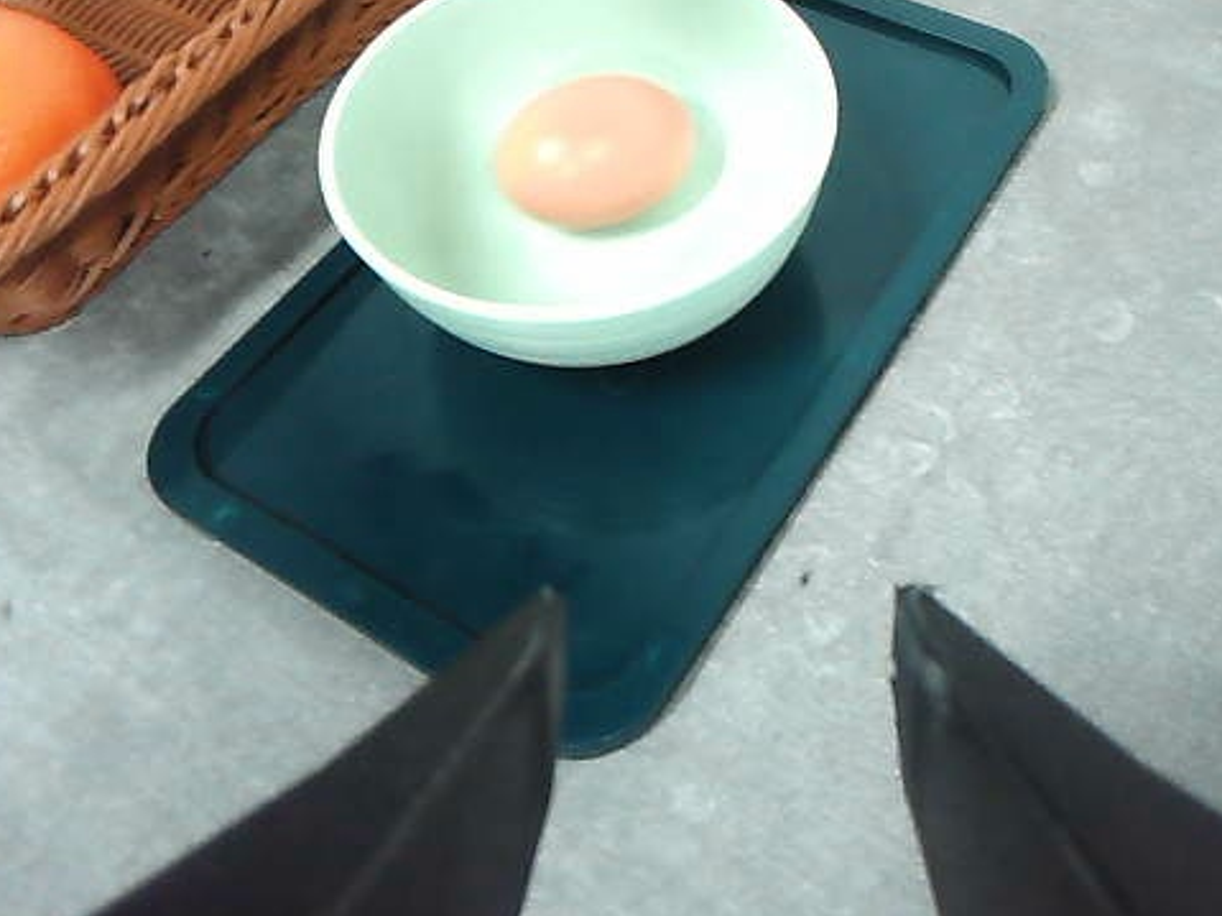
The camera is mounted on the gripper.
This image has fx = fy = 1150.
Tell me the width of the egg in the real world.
57mm
